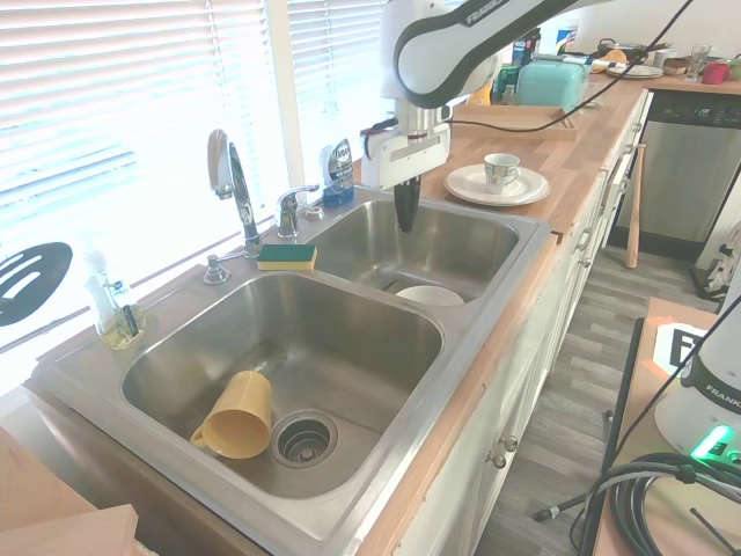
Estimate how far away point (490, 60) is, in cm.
58.8
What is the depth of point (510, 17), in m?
0.48
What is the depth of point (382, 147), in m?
0.66
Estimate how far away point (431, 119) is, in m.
0.69
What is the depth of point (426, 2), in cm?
61.0
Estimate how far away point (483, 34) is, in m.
0.50
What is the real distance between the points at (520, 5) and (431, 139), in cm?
28.8
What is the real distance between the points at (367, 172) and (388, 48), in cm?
17.2
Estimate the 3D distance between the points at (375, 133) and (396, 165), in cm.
6.0
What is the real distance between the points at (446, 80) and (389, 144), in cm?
15.0
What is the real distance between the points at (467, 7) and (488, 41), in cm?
4.3
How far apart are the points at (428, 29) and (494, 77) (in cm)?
15.0
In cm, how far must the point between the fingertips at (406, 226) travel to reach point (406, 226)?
1.2
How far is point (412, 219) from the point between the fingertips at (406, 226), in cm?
1.9
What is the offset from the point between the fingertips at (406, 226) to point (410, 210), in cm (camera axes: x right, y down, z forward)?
0.4, -2.4, -2.7
